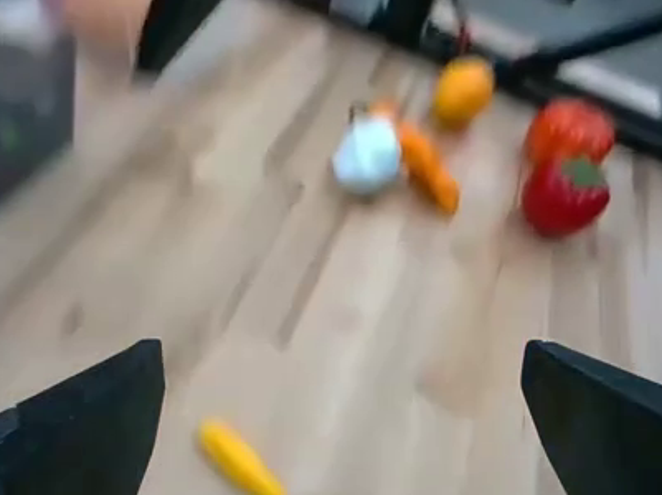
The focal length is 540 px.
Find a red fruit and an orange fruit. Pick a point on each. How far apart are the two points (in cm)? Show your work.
Red fruit: at (567, 188), depth ~ 44.3 cm
Orange fruit: at (461, 96), depth ~ 52.8 cm
Difference in the image plane ~ 12.1 cm
Depth difference = 52.8 - 44.3 = 8.5 cm
Straight-line distance = sqrt(difference in the image plane**2 + depth difference**2) = sqrt(12.1**2 + 8.5**2) = 14.8 cm
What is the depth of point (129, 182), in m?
0.408
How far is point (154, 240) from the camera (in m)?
0.381
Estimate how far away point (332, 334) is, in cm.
36.7
